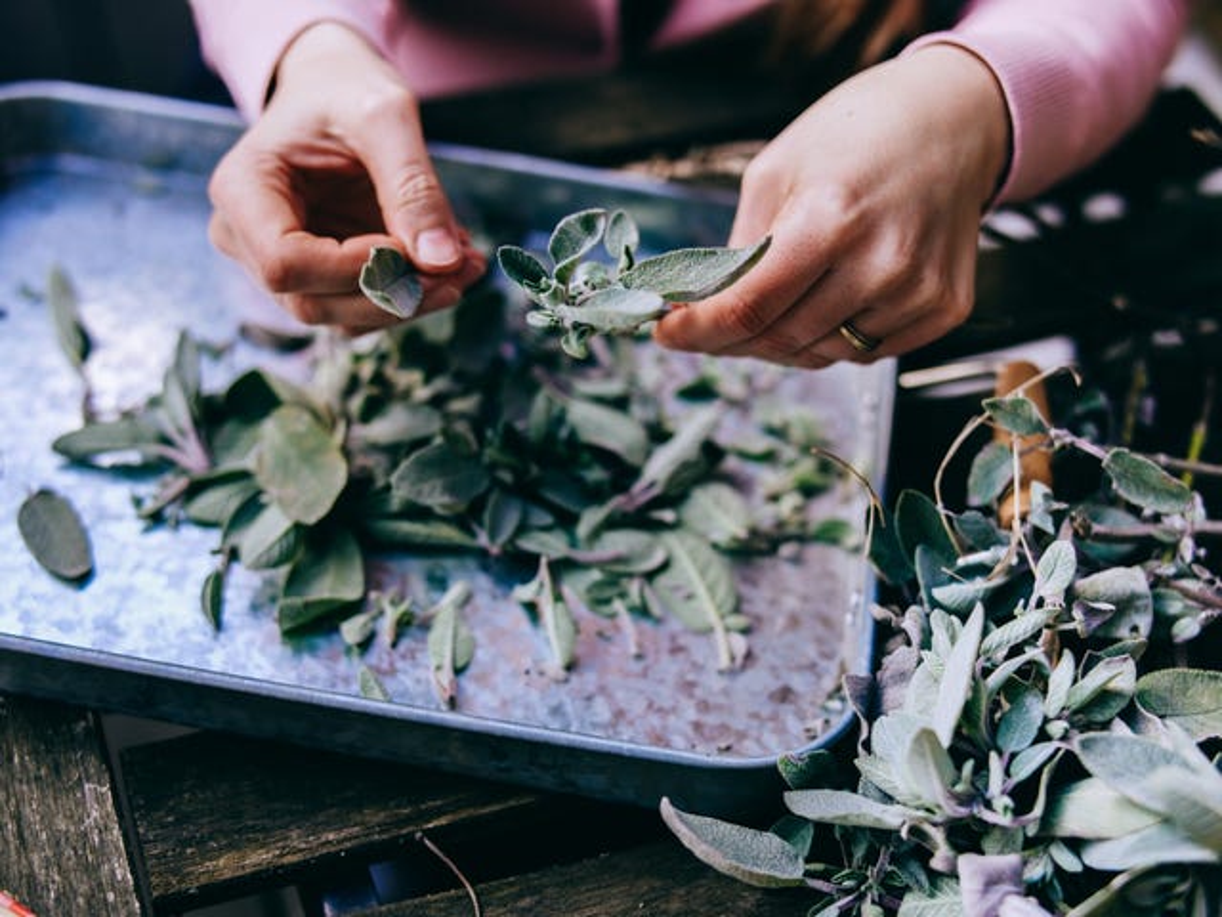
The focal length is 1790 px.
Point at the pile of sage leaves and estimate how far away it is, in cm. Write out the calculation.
Position in the image: (482, 463)
Edges: (58, 451), (837, 474)
Size in pixels = sqrt((837 - 58)^2 + (474 - 451)^2) = 779 px
True size: about 25.0 cm
Depth = focal length * true size / size in pixels = 1790 * 25.0 / 779 = 57.4 cm
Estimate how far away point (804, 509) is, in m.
0.592
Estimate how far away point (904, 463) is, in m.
0.593
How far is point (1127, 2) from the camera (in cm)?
59.8
